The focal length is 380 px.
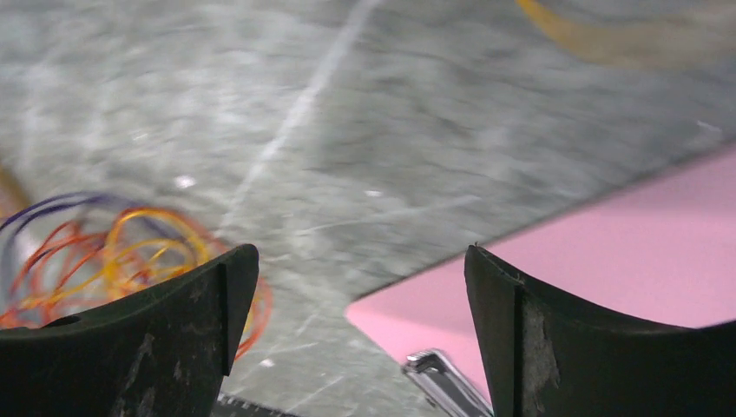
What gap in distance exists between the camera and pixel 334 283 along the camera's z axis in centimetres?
21.8

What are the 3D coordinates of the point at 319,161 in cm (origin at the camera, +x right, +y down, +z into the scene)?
(-2.5, -2.1, 17.2)

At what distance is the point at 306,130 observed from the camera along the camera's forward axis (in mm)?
164

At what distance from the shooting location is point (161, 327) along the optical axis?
8.1 cm

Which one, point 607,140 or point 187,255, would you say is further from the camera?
point 187,255

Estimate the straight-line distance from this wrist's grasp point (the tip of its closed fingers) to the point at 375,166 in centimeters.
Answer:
4.2

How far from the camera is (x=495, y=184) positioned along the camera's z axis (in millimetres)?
164

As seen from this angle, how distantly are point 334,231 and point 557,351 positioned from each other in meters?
0.136

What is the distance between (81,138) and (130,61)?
2.33 inches

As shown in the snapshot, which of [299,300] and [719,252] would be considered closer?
[719,252]

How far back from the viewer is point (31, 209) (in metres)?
0.224

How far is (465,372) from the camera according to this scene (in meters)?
0.244

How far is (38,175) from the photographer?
207mm

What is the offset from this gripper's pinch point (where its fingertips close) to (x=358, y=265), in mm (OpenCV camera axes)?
(-3, 13, 57)

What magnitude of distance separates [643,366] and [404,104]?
0.394 feet

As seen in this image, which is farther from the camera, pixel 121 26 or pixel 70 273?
pixel 70 273

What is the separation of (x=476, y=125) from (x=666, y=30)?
2.61 inches

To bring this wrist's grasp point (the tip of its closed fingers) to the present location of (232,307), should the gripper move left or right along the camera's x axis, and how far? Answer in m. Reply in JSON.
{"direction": "left", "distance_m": 0.040}

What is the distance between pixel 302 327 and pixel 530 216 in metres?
0.161

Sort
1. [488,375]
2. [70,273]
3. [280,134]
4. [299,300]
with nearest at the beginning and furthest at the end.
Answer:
1. [488,375]
2. [280,134]
3. [299,300]
4. [70,273]

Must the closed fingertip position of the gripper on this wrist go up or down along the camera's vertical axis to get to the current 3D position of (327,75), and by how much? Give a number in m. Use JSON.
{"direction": "up", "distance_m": 0.070}

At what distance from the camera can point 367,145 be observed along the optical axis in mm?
163

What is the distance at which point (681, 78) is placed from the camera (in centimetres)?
12.9

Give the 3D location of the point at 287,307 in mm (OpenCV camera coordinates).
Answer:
(-55, 64, 239)

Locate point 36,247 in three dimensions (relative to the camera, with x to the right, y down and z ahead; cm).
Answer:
(-22.3, 2.7, 24.6)

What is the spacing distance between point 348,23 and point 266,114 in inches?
2.08

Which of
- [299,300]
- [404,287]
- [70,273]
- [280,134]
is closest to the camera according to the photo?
[280,134]
